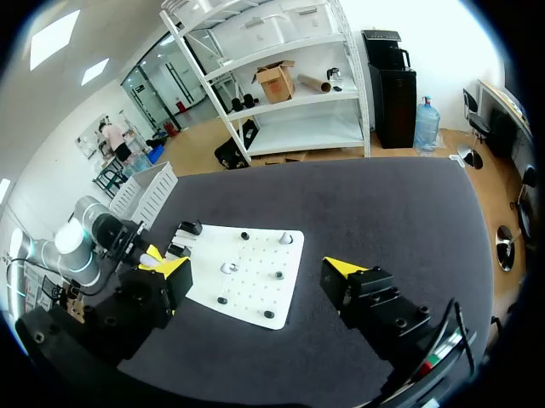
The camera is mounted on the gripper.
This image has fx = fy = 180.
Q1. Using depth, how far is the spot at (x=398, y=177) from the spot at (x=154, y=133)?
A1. Looks like 4894 mm.

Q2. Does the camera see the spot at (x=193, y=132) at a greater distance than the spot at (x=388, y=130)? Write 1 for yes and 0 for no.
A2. 1

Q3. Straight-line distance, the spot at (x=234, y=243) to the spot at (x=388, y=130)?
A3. My estimate is 1515 mm.

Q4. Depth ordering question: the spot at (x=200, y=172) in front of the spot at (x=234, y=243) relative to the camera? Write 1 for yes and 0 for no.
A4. 0

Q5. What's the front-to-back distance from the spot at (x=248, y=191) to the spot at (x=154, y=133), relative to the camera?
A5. The gap is 3388 mm.

